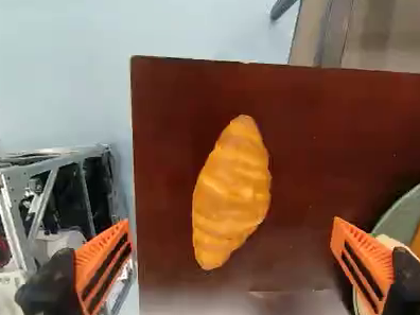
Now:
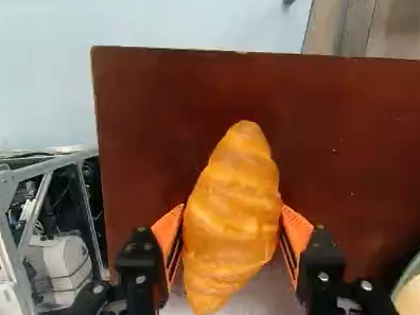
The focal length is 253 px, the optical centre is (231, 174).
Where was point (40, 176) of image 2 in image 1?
[47, 173]
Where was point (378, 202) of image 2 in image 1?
[348, 178]
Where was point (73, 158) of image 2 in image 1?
[75, 157]
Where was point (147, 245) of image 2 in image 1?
moved
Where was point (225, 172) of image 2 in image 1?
[229, 152]
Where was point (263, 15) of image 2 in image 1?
[252, 28]
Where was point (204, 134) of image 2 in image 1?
[215, 124]
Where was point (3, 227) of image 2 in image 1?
[16, 218]
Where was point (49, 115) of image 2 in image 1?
[46, 117]
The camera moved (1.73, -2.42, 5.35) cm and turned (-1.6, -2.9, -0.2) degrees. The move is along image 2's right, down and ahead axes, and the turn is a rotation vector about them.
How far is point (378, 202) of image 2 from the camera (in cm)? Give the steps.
Same point in image 1: (348, 178)
Lens distortion: small
Corrected for the turn = (348, 178) rotated by (1.6, 2.9, 0.2) degrees = (364, 171)
Disparity in y = 171 - 202 = -31 px
Pixels from centre = 171 - 174 = -3 px
Depth = (focal length * move down - pixels from centre * move ahead) / disparity = (253 * (-2.42) - (-3) * 5.35) / (-31) = (-612.26 - (-16.05)) / (-31) = -596.21 / (-31) = 19.2 cm
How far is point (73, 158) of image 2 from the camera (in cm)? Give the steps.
Same point in image 1: (75, 157)
Lens distortion: small
Corrected for the turn = (75, 157) rotated by (1.6, 2.9, 0.2) degrees = (92, 150)
Disparity in x = 92 - 73 = 19 px
Pixels from centre = 92 - 231 = -139 px
Depth = (focal length * move right - pixels from centre * move ahead) / disparity = (253 * 1.73 - (-139) * 5.35) / 19 = (437.69 - (-743.65)) / 19 = 1181.34 / 19 = 62.2 cm
